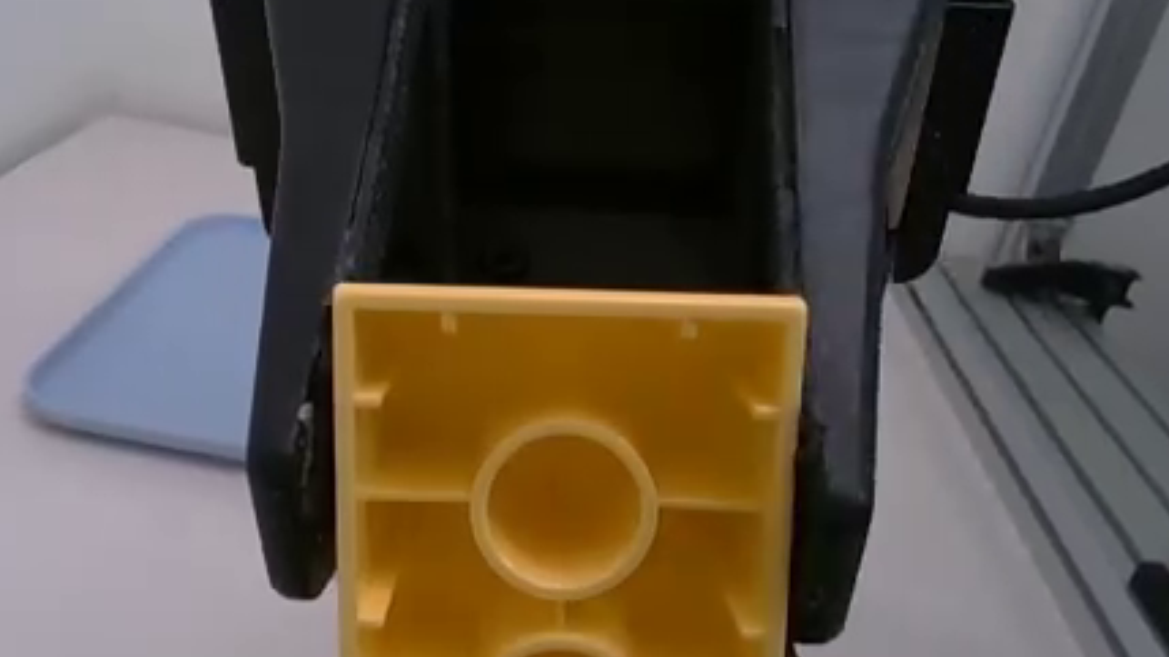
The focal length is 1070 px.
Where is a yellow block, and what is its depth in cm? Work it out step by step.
Position in the image: (565, 462)
Endpoints: (343, 600), (784, 614)
Span in the image = sqrt((784 - 343)^2 + (614 - 600)^2) = 441 px
Physical span: about 3.2 cm
Depth = focal length * physical span / span in the image = 1070 * 3.2 / 441 = 7.8 cm
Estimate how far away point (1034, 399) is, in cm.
66.0
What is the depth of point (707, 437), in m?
0.08
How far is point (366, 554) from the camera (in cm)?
7.8
